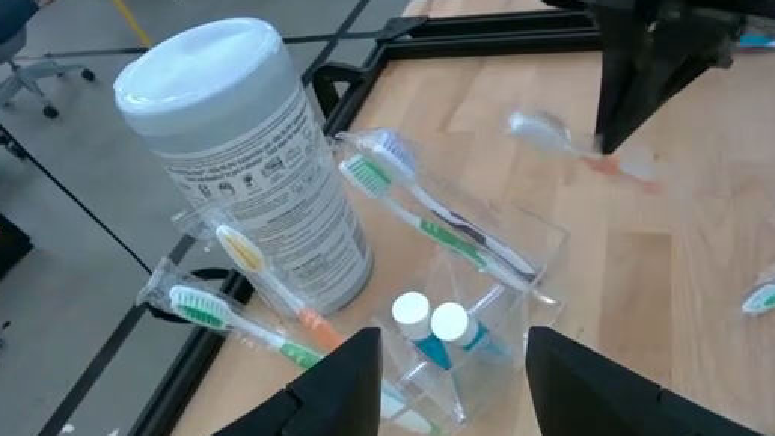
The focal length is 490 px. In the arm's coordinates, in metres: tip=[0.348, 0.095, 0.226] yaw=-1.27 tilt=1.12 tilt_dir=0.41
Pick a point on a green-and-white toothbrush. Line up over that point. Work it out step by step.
Green-and-white toothbrush: at (772, 293)
Going straight down, the gripper lands: below the picture
Error right in the picture ≈ 0.196 m
Error up in the picture ≈ 0.147 m
Picture right, in the arm's axes = (cos(yaw), sin(yaw)) = (cos(-1.27), sin(-1.27)) = (0.296, -0.955)
Picture up, in the arm's axes = (-sin(yaw), cos(yaw)) = (0.955, 0.296)
Move = error right × picture right + error up × picture up = 0.196 × (0.296, -0.955) + 0.147 × (0.955, 0.296) = (0.198, -0.144) m
Target = tip + move = (0.348, 0.095) + (0.198, -0.144) = (0.546, -0.049) m
Length of the move = √(0.198² + (-0.144)²) = 0.245 m
Lined up to begin with (within 0.02 m)? 0.245 ≥ 0.02, so no
